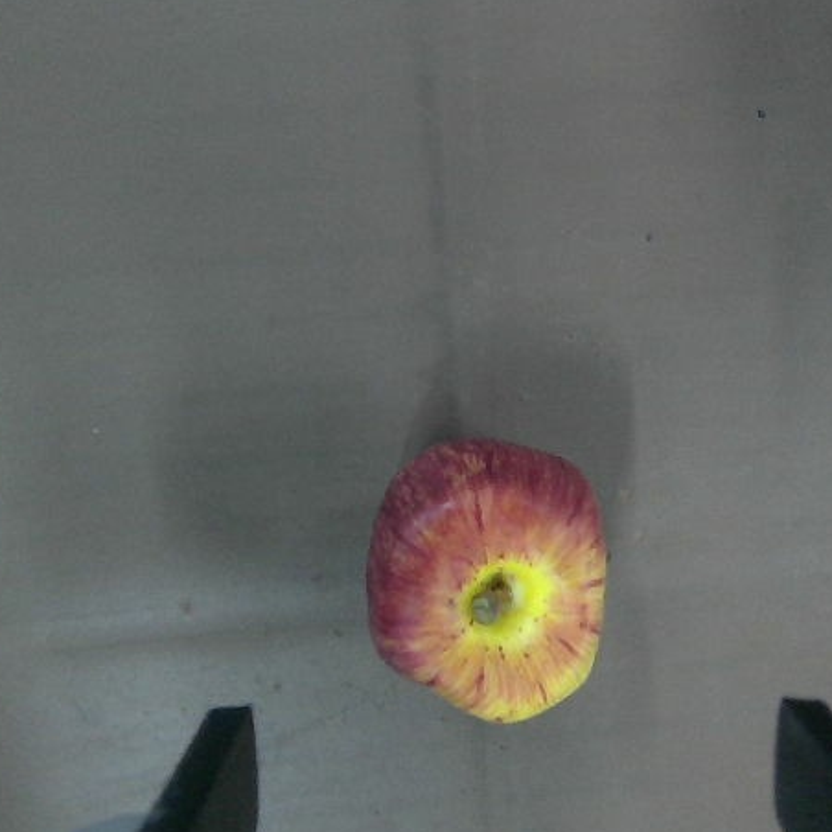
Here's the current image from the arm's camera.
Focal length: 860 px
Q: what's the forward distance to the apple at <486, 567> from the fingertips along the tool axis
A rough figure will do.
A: 5 centimeters ahead.
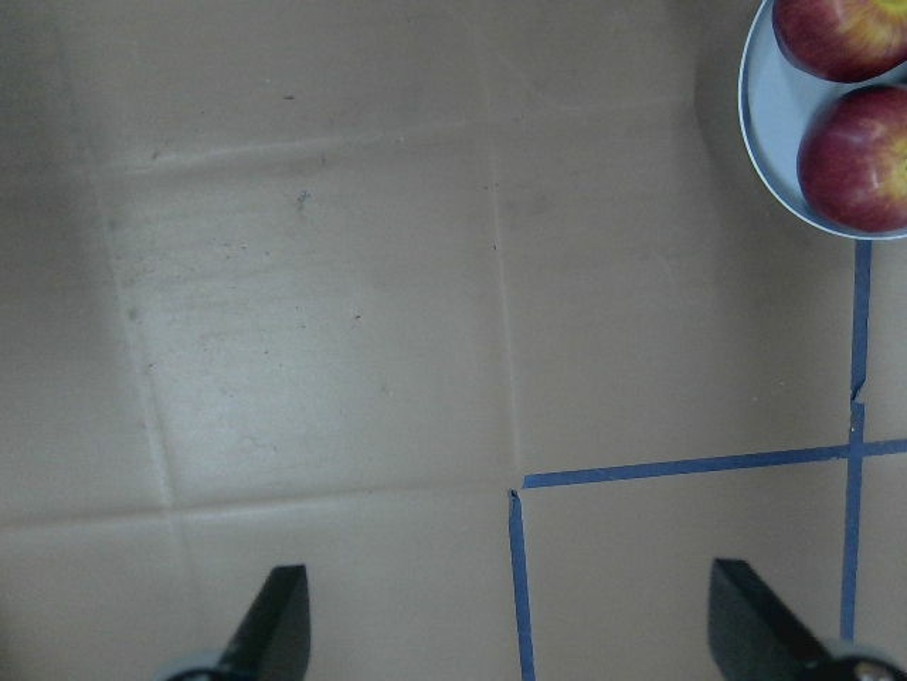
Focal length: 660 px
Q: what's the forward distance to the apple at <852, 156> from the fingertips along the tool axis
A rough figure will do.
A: 20 centimeters ahead.
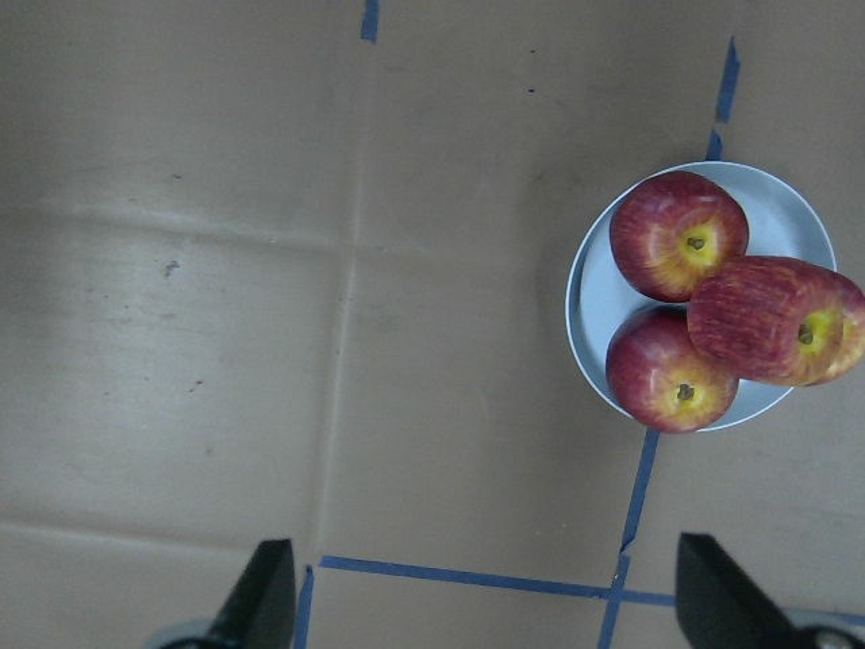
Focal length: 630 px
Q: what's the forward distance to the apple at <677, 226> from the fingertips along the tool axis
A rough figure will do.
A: 21 centimeters ahead.
